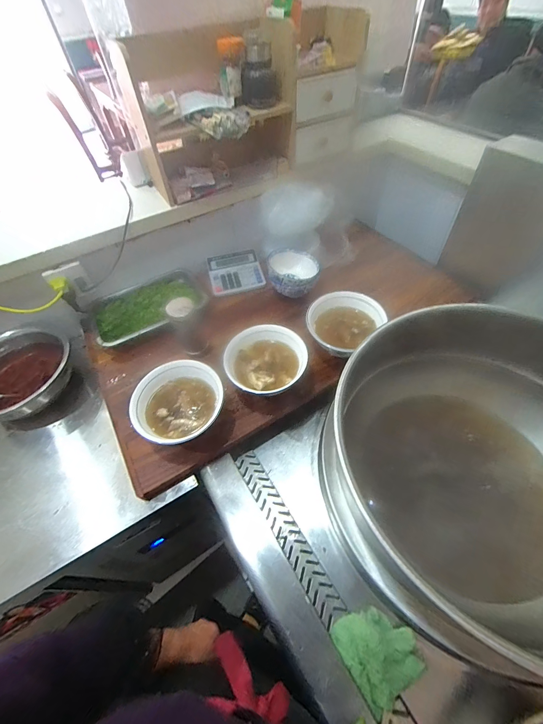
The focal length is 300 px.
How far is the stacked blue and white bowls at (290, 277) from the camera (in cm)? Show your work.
Edge pixels: (267, 272), (319, 272)
Physical size: about 14.8 cm
Size in the image = 319 - 267 = 52 px
Distance from the camera = focal length * physical size / size in the image = 300 * 14.8 / 52 = 85.4 cm
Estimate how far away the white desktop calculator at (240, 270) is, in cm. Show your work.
Edge pixels: (209, 279), (262, 268)
Physical size: about 16.7 cm
Size in the image = sqrt((262 - 209)^2 + (279 - 268)^2) = 54 px
Distance from the camera = focal length * physical size / size in the image = 300 * 16.7 / 54 = 92.8 cm
